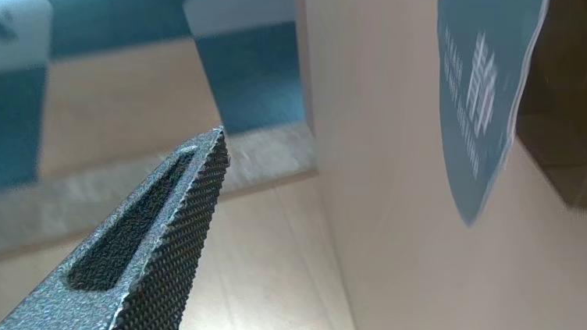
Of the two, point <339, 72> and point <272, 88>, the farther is point <272, 88>.
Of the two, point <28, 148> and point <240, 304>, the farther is point <28, 148>.
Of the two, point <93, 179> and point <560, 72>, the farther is point <93, 179>.
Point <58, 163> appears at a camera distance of 1.62 m.
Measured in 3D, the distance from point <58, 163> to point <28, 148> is 0.14 m.
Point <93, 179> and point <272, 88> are 0.64 m apart.
